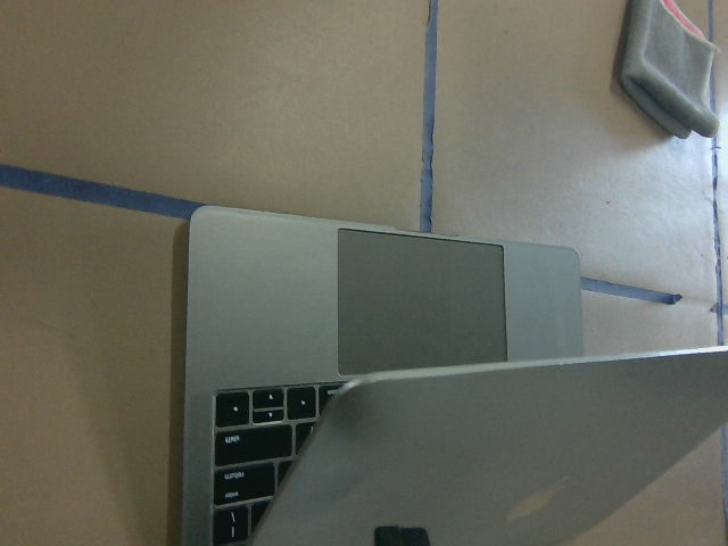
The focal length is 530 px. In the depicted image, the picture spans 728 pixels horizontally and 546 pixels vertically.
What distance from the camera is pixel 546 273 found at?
0.40 m

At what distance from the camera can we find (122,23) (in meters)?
0.26

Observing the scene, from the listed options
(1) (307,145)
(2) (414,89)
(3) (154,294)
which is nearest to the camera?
(3) (154,294)

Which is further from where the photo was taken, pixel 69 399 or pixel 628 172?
pixel 628 172

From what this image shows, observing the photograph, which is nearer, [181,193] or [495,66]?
[181,193]

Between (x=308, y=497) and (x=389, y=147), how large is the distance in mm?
229

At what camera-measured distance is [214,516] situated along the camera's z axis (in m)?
0.26

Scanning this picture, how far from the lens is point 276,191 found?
0.30m

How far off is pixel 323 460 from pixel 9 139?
7.72 inches

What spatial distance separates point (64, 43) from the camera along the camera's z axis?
24.7 cm

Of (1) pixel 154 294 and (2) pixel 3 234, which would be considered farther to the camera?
(1) pixel 154 294

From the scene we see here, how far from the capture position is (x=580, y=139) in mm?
453

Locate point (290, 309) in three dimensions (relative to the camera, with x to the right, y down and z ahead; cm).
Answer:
(-4.0, 1.8, 28.7)

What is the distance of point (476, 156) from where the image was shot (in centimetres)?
38.5

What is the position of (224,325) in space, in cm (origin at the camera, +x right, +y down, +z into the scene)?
(-7.1, 2.5, 26.7)

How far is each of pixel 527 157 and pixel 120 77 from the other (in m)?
0.29

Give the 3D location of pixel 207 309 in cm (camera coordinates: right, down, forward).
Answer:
(-7.8, 1.7, 26.3)

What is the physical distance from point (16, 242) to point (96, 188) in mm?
42

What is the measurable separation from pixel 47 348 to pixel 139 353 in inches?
1.51

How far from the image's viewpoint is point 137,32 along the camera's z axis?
10.45 inches

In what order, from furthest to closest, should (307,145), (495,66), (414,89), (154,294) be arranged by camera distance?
1. (495,66)
2. (414,89)
3. (307,145)
4. (154,294)

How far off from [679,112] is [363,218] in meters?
0.36

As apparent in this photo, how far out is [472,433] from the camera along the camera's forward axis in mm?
201
